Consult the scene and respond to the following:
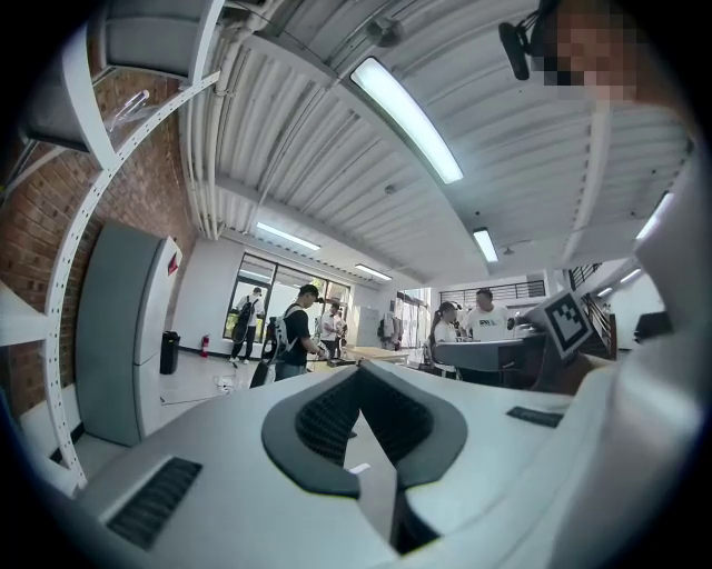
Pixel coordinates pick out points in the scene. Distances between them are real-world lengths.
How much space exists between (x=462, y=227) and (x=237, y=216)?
3950 millimetres

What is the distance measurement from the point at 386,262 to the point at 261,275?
318.3 centimetres

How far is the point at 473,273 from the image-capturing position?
3.90 m

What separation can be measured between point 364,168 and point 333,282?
3850 millimetres

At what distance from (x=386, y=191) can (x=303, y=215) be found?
4.647ft

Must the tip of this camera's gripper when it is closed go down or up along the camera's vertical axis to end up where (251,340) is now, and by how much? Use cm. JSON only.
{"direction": "down", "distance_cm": 122.4}

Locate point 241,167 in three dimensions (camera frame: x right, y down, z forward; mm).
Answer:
(-1514, -1492, 1667)

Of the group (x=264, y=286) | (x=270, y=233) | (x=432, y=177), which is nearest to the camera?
(x=432, y=177)

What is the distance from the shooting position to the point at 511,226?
2.05 metres

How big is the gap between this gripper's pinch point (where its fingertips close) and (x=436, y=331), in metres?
1.85

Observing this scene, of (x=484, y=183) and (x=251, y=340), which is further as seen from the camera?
(x=251, y=340)

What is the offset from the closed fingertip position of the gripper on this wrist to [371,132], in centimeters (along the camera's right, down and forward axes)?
(10.9, -145.8, 115.8)

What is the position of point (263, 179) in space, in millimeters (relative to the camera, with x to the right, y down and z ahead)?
(-1316, -1415, 1922)

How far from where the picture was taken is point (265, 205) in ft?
7.06

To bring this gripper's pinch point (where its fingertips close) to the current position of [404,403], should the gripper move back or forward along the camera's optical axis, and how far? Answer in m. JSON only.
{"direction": "back", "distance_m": 0.045}

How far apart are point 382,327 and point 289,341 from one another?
4.89m

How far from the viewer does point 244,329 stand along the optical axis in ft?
10.10

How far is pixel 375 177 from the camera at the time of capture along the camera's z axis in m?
1.80

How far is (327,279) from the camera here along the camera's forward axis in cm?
507.7

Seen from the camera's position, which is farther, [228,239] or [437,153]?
[228,239]

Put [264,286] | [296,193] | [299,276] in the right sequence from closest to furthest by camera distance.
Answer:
1. [296,193]
2. [264,286]
3. [299,276]

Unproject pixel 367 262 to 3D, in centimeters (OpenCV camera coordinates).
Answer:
(23.9, -49.5, 435.5)

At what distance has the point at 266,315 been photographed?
3.93 meters

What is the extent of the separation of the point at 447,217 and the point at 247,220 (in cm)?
367.8

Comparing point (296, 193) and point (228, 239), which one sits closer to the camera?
point (296, 193)

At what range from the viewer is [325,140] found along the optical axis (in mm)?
1384

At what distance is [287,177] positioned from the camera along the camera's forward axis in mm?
1879
